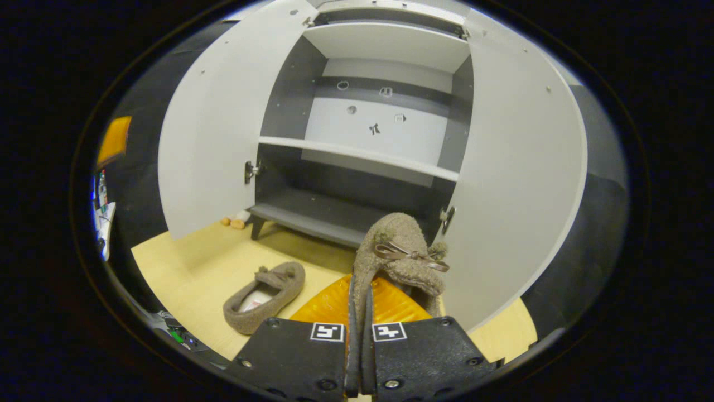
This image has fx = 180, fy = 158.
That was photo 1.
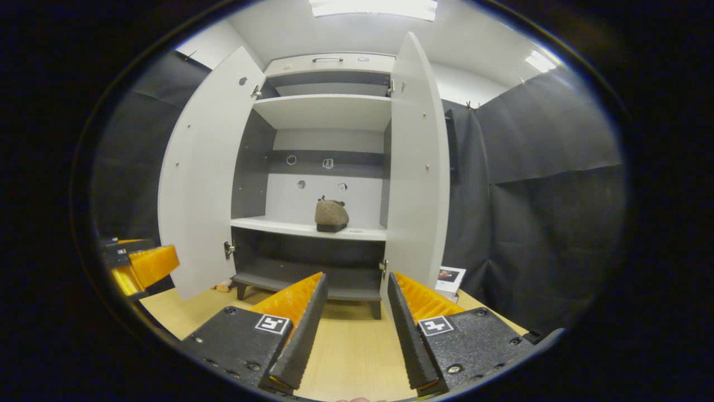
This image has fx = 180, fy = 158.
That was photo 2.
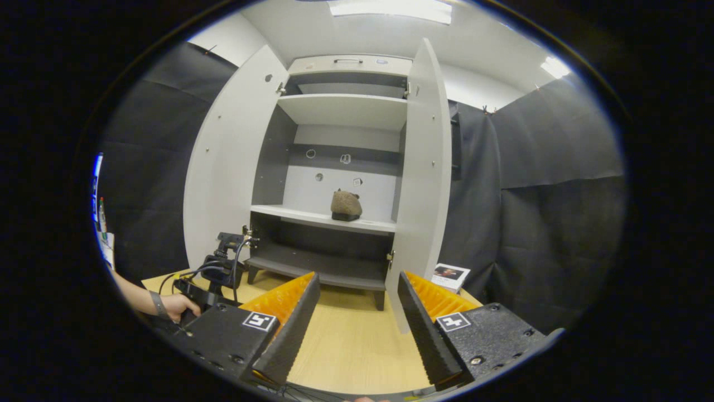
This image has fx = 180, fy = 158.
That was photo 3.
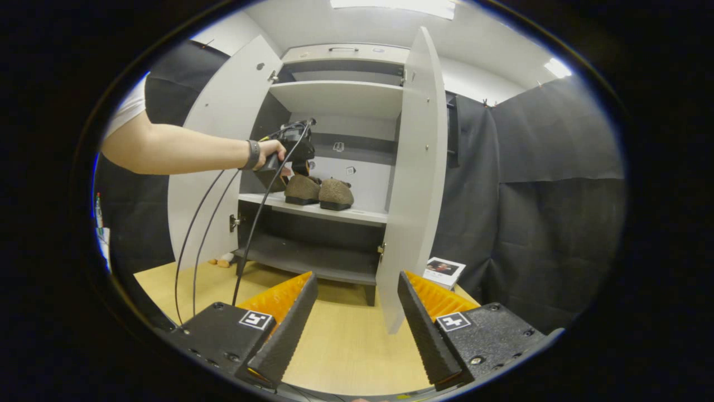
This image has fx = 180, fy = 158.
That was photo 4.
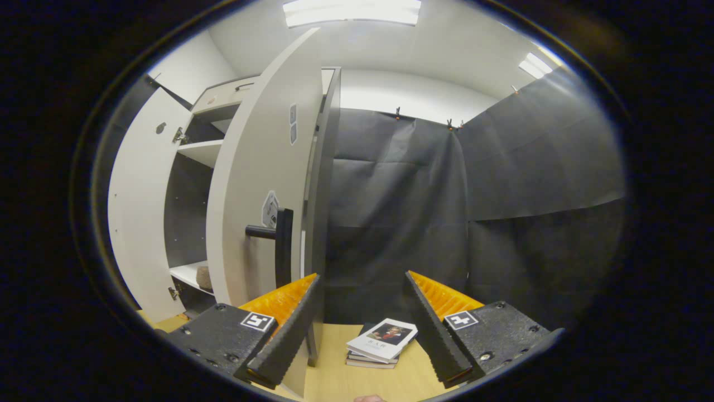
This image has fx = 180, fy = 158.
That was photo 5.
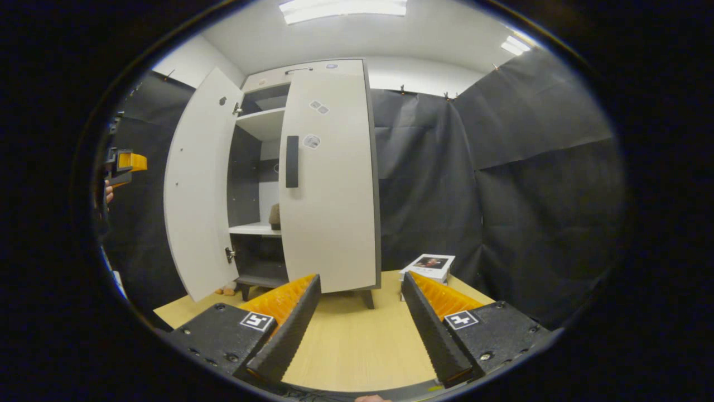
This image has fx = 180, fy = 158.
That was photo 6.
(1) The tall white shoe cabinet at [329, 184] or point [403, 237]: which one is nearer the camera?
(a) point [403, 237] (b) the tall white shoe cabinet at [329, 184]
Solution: b
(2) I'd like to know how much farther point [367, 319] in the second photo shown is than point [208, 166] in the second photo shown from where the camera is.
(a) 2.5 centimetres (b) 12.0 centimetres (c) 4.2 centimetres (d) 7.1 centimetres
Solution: b
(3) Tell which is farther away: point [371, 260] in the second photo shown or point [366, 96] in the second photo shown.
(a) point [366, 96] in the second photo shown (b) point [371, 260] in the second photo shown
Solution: b
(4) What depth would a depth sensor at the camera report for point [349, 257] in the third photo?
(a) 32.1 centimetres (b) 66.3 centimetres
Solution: b
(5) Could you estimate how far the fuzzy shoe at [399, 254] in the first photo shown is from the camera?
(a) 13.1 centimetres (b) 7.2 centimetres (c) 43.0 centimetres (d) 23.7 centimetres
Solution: a
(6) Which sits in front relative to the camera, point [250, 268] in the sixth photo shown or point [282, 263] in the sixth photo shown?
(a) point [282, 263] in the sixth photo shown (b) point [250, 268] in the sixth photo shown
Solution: b
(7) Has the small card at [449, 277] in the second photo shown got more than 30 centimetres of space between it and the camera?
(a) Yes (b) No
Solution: a
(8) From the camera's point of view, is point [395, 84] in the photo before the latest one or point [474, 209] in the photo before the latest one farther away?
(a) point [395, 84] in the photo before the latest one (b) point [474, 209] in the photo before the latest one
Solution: a
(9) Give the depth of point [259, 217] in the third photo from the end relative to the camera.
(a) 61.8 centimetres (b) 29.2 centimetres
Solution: a
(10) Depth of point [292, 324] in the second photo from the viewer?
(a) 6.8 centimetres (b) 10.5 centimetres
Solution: a
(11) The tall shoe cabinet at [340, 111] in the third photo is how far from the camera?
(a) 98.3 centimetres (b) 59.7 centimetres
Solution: b
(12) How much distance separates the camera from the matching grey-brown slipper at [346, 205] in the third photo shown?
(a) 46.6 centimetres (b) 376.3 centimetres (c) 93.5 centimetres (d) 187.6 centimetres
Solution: a
